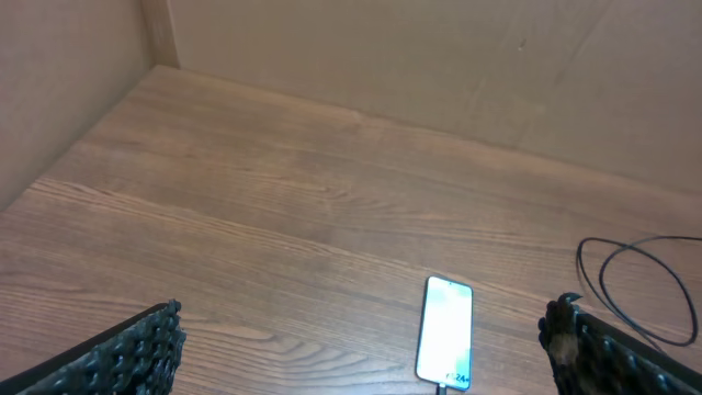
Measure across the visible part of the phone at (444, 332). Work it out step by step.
Real size ≈ 7.5 cm
Edges: (421, 330), (470, 336)
Apparent size = √((470 − 421)² + (336 − 330)²) = 49 px
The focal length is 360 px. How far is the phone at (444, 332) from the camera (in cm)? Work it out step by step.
Depth = focal length × real size / apparent size = 360 × 7.5 / 49 = 55.1 cm
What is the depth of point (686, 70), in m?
0.654
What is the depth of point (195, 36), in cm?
77.2
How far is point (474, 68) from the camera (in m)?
0.718
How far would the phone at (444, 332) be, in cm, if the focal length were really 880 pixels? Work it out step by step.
Depth = focal length × real size / apparent size = 880 × 7.5 / 49 = 134.7 cm
